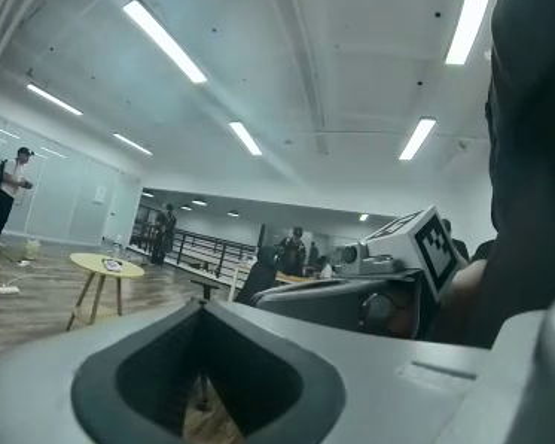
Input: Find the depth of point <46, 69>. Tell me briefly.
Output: Somewhere near 2.19 meters.
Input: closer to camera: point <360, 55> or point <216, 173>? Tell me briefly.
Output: Point <360, 55>, I think.
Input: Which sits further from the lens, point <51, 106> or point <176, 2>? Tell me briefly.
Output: Looks like point <51, 106>.
